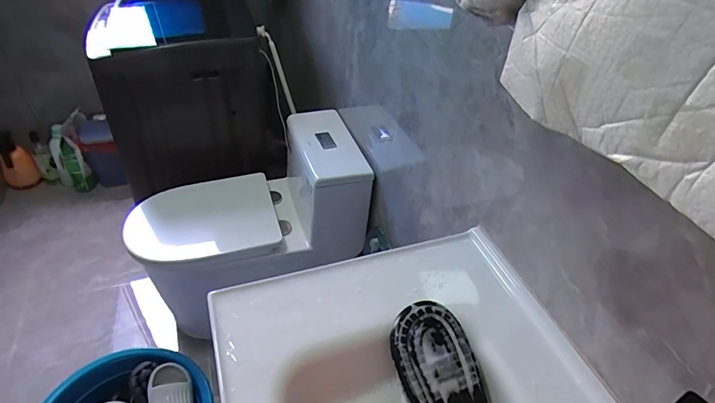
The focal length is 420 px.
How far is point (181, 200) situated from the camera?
1484 millimetres

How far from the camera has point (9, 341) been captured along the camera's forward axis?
1.477 m

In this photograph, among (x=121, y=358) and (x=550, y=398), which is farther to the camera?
(x=121, y=358)

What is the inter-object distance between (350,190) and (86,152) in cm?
158.7

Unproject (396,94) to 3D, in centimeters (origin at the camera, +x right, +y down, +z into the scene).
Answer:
(9.3, -25.6, 100.0)

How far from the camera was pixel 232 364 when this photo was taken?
552 mm

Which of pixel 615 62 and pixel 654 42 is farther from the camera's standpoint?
pixel 615 62

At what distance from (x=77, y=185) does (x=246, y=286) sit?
1892mm

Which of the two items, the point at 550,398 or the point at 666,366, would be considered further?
the point at 550,398

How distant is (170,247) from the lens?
1.781m

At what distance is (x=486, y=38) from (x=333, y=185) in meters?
0.630

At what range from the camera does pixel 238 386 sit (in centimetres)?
52.7

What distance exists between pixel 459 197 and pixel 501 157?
0.513 feet

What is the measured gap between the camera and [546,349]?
0.604 metres

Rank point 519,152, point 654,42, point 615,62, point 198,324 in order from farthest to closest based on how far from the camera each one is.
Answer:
point 198,324 > point 519,152 > point 615,62 > point 654,42

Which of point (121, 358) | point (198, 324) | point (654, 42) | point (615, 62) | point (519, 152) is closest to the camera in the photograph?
point (654, 42)

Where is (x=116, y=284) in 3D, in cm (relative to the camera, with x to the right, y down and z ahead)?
(-93.8, 32.4, 163.3)

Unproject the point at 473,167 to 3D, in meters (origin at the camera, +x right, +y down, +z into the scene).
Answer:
(0.207, -0.061, 0.743)

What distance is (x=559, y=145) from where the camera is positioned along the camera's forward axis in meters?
0.563

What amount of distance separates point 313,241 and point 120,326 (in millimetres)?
813

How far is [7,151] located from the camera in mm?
2024

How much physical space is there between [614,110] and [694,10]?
8.5 centimetres

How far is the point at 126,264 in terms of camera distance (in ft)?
5.550
